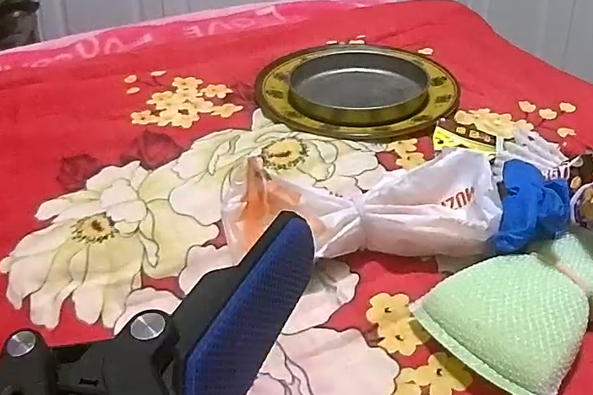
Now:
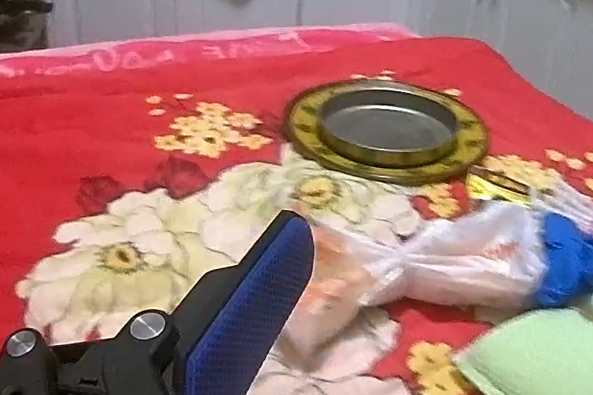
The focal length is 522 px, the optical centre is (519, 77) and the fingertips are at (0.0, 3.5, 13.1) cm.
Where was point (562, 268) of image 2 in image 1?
[518, 213]
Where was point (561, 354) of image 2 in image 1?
[518, 301]
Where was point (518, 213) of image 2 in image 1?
[475, 159]
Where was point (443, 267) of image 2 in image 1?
[400, 216]
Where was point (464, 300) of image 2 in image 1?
[423, 250]
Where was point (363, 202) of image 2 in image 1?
[329, 160]
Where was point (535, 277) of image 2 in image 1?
[490, 222]
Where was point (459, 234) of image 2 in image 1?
[415, 182]
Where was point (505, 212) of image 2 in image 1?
[462, 158]
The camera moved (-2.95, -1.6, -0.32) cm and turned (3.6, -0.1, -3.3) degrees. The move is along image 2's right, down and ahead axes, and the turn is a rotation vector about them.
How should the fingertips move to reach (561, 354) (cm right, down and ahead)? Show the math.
Same point in image 1: (518, 301)
Lens distortion: too large to triangulate
Depth by eye ≈ 23.9 cm
Right of the camera ≈ 2.1 cm
Down from the camera ≈ 14.1 cm
From the fingertips = (right, down, depth) − fingertips = (2.1, 14.1, 23.9) − (0.0, 3.5, 13.1) = (2.1, 10.6, 10.8) cm
Would closing now pinch that exact spot? no
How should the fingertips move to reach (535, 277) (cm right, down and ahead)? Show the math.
Same point in image 1: (490, 222)
Lens distortion: small
With the camera's turn undone = (490, 222) rotated by (-3.6, 0.1, 3.3) degrees = (481, 256)
Shift in x = 481 − 535 = -54 px
Pixels from centre = 481 − 519 = -38 px
Depth = (focal length × move right − pixels from centre × move ahead) ÷ shift = (522 × (-2.95) − (-38) × (-0.32)) ÷ (-54) = (-1539.9 − 12.16) ÷ (-54) = -1552.06 ÷ (-54) = 28.7 cm
Right of the camera ≈ 0.9 cm
Down from the camera ≈ 11.6 cm
From the fingertips = (right, down, depth) − fingertips = (0.9, 11.6, 28.7) − (0.0, 3.5, 13.1) = (0.9, 8.1, 15.6) cm
Would closing now pinch that exact spot? no
